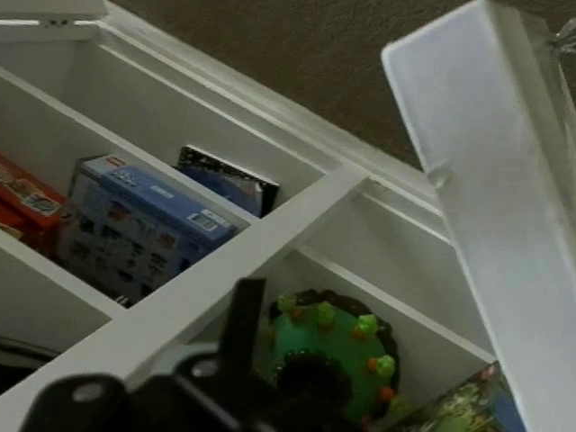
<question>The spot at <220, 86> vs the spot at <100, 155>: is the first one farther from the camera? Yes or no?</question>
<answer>Yes.</answer>
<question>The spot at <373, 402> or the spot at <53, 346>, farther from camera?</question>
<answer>spot at <373, 402></answer>
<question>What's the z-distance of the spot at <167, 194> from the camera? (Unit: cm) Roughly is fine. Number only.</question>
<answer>81</answer>
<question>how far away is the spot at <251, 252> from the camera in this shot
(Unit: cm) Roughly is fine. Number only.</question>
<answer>68</answer>
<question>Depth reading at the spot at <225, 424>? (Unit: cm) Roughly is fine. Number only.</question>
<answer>10</answer>
